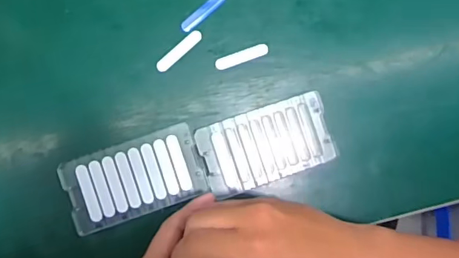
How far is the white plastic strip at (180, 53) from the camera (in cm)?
43.8
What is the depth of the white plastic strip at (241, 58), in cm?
44.4
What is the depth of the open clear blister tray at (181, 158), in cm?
42.9
